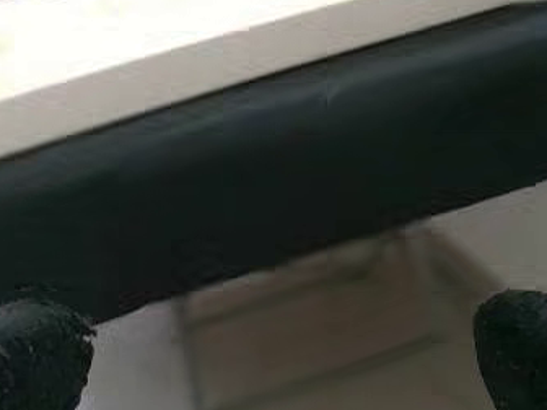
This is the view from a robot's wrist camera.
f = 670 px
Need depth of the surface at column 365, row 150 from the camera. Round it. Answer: 39 centimeters from the camera.
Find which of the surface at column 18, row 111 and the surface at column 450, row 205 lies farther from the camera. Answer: The surface at column 450, row 205 lies farther out.
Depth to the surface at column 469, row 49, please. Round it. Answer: Approximately 42 centimeters.
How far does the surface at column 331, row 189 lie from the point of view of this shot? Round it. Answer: Roughly 40 centimeters from the viewpoint.
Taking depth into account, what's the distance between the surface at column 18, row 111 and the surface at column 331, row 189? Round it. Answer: 18 centimeters
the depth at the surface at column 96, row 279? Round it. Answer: Maybe 37 centimeters.
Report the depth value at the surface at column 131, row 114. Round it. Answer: Its depth is about 38 centimeters.
